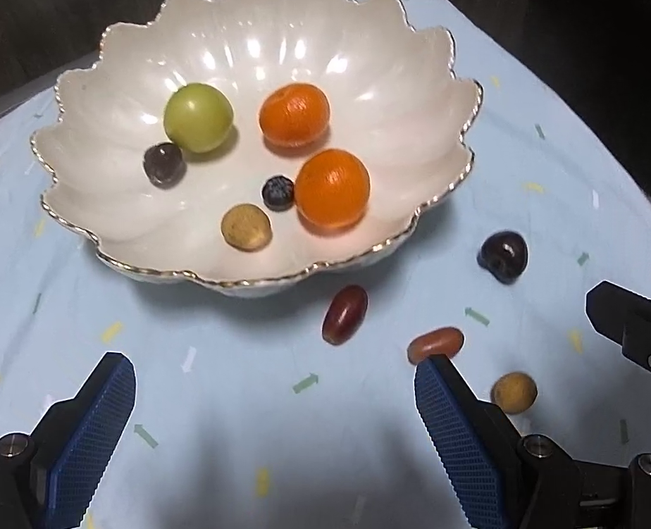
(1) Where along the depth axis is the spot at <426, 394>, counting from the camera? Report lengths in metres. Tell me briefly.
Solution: Looks like 0.114 meters.
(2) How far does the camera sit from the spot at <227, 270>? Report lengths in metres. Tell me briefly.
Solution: Maybe 0.237 meters.
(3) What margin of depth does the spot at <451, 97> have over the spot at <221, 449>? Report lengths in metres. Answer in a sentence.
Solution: Depth difference is 0.050 meters.
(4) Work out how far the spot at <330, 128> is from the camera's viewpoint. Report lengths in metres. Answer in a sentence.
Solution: The depth is 0.304 meters.
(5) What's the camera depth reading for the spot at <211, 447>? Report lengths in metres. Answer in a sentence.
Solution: I'd say 0.204 meters.
